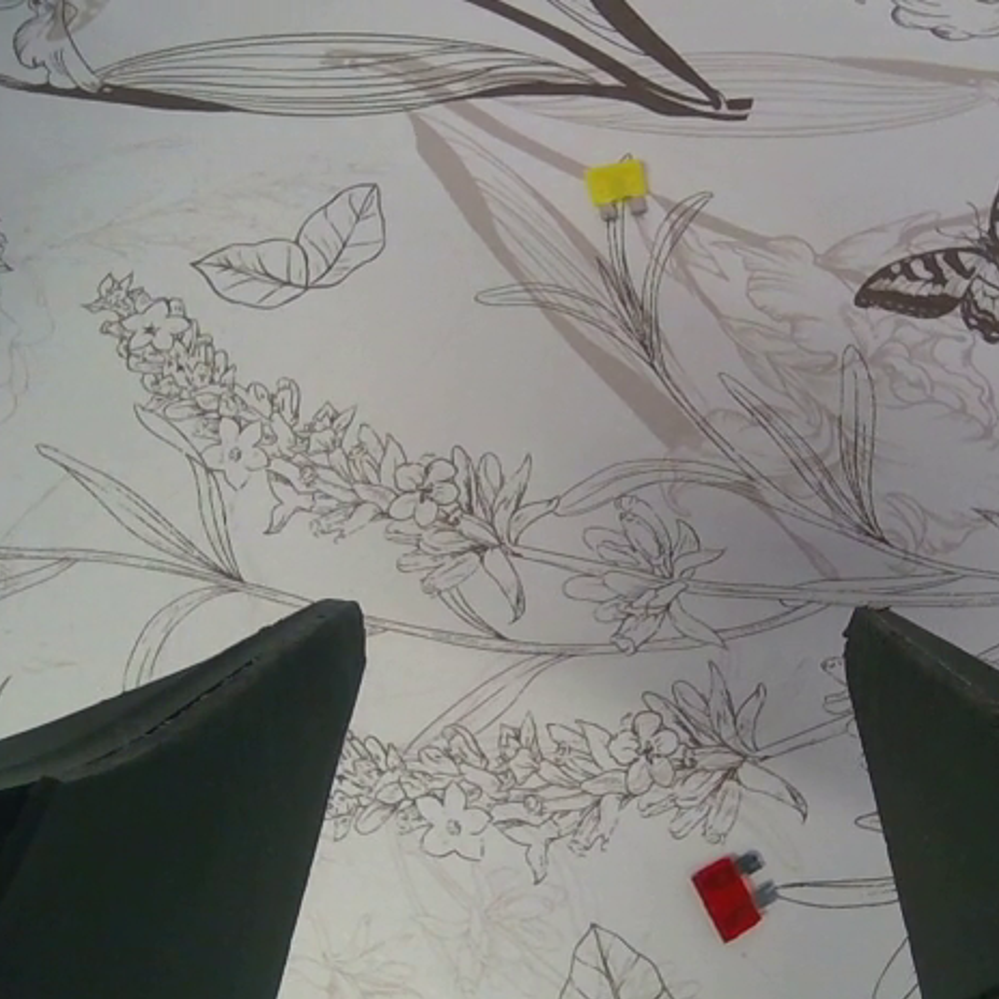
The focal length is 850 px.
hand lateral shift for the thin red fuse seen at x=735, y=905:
right: 4 cm
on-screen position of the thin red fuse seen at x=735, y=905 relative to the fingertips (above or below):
below
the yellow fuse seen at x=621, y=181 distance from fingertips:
19 cm
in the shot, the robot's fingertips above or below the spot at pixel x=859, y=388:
below
